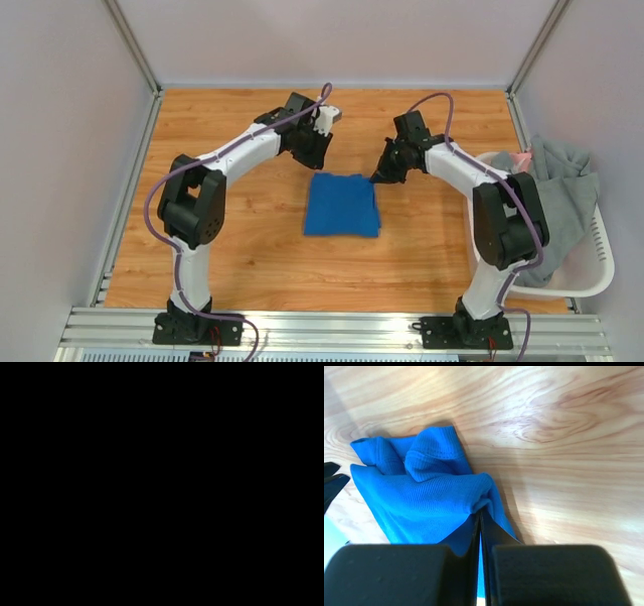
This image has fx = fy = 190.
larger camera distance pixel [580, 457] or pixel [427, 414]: Pixel [427, 414].
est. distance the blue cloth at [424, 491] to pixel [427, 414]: 5.9 cm.
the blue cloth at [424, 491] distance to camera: 14.1 cm.
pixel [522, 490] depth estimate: 14.5 cm.
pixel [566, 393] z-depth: 9.4 cm.
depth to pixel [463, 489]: 12.9 cm.
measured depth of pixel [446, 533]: 17.4 cm.
